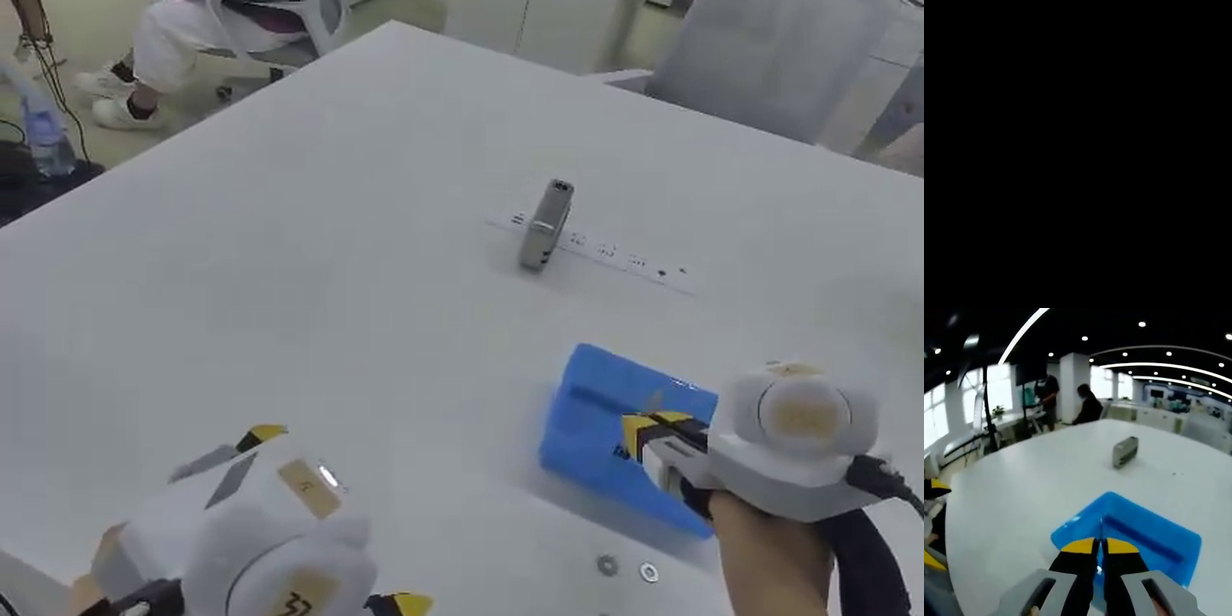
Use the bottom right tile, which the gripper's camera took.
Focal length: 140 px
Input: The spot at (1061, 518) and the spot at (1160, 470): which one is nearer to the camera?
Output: The spot at (1061, 518).
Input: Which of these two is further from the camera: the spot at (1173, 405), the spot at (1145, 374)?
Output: The spot at (1145, 374).
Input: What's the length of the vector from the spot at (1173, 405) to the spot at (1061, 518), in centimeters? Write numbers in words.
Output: Five hundred one centimetres.
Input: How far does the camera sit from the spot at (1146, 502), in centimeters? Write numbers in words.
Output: Twenty-five centimetres.
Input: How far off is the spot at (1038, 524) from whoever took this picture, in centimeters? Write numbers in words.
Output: Twenty-three centimetres.
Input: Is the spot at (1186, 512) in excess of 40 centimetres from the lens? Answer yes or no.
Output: No.
